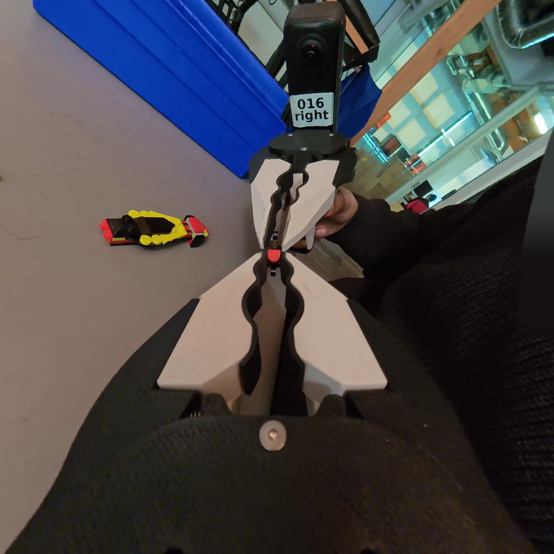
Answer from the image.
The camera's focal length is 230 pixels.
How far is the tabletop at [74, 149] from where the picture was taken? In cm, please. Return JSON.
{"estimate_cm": 19.1}
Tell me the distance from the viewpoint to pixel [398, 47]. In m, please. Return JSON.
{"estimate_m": 4.479}
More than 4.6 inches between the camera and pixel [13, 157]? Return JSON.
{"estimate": true}
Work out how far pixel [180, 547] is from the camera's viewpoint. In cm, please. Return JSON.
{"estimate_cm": 3.7}
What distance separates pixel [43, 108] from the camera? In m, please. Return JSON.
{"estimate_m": 0.191}
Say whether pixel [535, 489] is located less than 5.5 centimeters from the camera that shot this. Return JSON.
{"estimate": false}
